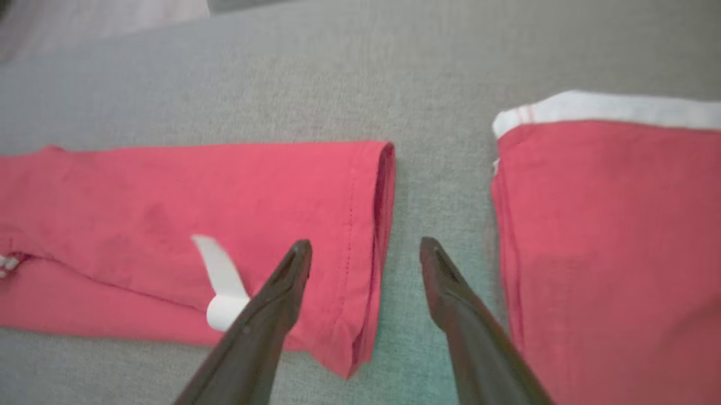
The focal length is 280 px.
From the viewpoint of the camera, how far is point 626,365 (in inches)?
4.01

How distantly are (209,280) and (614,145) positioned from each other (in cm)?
21.9

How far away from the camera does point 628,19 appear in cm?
17.5

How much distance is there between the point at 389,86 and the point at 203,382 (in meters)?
0.20

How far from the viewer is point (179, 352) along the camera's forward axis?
0.558 ft

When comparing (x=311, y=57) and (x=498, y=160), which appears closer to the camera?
(x=498, y=160)

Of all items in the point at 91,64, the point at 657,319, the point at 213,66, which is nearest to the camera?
the point at 657,319

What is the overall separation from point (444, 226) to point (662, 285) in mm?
92

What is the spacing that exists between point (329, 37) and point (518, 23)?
14.5 centimetres

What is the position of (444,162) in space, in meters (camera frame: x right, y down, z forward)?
(0.051, -0.038, 0.170)

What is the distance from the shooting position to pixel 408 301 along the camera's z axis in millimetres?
150

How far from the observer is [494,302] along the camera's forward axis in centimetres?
14.2

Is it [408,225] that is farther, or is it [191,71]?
[191,71]

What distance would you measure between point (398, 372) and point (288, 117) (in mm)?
185

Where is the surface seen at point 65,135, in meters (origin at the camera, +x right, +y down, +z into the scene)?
(-0.306, -0.092, 0.271)

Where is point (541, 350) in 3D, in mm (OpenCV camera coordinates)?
(72, 51, 110)

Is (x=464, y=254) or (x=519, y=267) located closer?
(x=519, y=267)

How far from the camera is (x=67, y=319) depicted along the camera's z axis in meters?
0.18

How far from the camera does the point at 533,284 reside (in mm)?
116

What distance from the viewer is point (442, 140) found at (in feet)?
0.57

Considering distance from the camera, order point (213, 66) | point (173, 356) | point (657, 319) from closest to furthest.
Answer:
point (657, 319), point (173, 356), point (213, 66)

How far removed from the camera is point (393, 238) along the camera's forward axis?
16.2cm

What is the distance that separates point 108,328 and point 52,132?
25.9 centimetres
